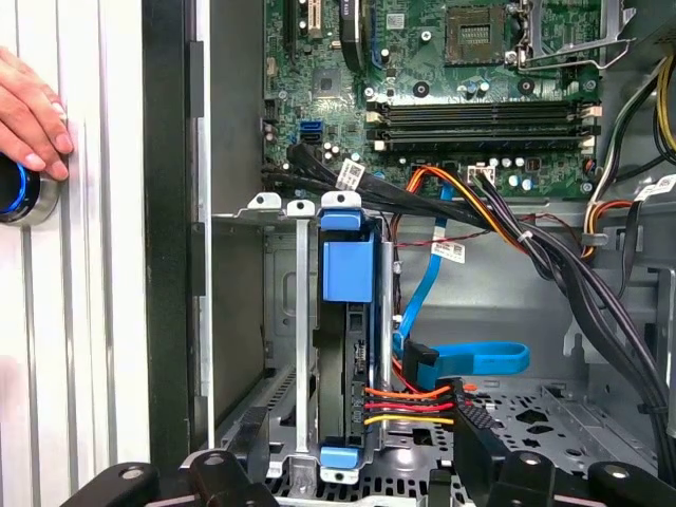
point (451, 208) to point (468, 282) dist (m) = 0.092
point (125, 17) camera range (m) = 0.359
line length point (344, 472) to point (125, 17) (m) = 0.397
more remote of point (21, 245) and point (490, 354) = point (21, 245)
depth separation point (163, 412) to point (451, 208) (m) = 0.082
